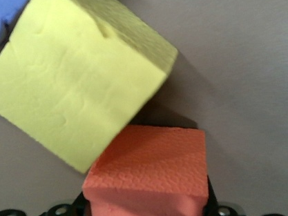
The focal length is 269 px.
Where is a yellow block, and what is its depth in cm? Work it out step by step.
Position in the image: (77, 68)
Endpoints: (15, 26), (136, 113)
Size in pixels = √((136 - 15)² + (113 - 26)²) = 149 px
Physical size ≈ 5.9 cm
Distance = focal length · physical size / size in pixels = 269 · 5.9 / 149 = 10.7 cm
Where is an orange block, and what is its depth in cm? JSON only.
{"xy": [149, 192], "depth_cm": 12.2}
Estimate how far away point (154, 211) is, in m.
0.126
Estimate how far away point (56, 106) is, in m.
0.113
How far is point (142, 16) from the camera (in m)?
0.155
